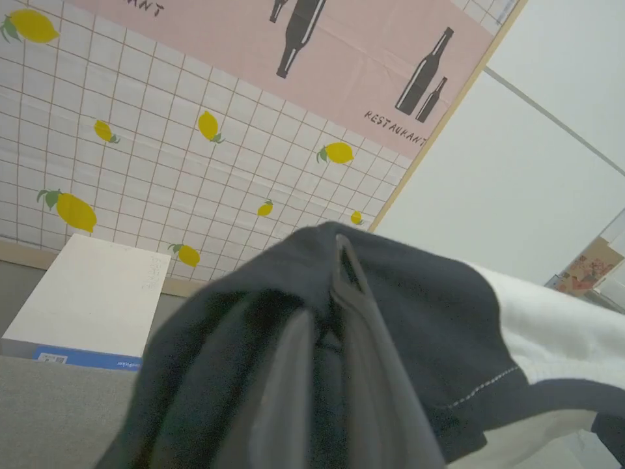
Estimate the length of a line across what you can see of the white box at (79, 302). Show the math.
Physical size ≈ 22.0 cm
Edges: (32, 291), (152, 321)
Size in the image = sqrt((152 - 32)^2 + (321 - 291)^2) = 124 px
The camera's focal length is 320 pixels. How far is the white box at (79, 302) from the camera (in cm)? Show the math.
Distance from the camera = focal length * physical size / size in the image = 320 * 22.0 / 124 = 56.8 cm
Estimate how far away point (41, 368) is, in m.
0.317
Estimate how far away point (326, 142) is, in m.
0.703
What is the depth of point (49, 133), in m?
0.587
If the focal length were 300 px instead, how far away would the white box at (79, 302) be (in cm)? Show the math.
Distance from the camera = focal length * physical size / size in the image = 300 * 22.0 / 124 = 53.2 cm
